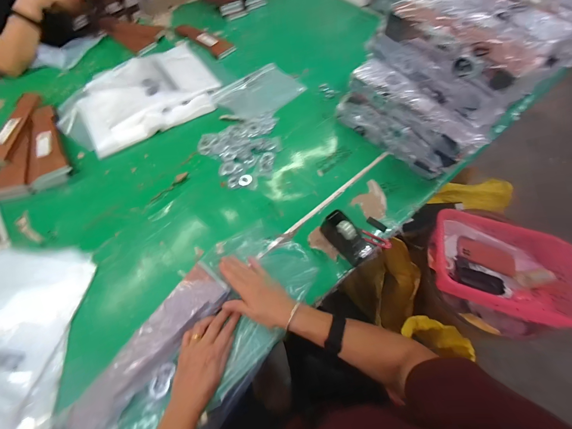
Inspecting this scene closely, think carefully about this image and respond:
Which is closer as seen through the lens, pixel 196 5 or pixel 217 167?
pixel 217 167

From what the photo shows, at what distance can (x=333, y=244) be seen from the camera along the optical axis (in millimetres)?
553

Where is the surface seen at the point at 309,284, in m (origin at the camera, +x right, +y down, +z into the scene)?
(0.048, 0.142, 0.514)

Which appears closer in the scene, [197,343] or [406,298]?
[197,343]

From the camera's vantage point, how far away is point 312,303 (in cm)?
50.1

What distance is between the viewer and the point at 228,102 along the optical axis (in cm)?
71.6

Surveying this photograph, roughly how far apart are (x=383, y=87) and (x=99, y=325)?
30.75 inches

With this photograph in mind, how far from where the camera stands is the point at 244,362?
463 mm

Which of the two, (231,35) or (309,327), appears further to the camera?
(231,35)

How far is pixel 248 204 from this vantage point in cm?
60.9

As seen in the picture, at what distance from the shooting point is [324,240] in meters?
0.56

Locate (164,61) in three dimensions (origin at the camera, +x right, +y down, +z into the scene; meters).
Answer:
(-0.382, -0.480, 0.798)

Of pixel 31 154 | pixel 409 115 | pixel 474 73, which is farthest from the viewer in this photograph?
pixel 31 154

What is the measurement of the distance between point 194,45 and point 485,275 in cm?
111.7

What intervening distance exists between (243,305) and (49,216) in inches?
20.16

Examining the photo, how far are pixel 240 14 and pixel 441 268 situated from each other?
1062mm

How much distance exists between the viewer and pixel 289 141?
0.69 m

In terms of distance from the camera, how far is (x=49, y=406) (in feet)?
1.44

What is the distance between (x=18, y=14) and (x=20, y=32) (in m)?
0.04

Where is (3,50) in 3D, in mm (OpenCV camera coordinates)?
(-831, -481, 745)

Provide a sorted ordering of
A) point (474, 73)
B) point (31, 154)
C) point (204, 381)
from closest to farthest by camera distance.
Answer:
point (204, 381), point (474, 73), point (31, 154)

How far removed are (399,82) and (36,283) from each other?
2.901ft

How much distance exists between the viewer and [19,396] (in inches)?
16.97
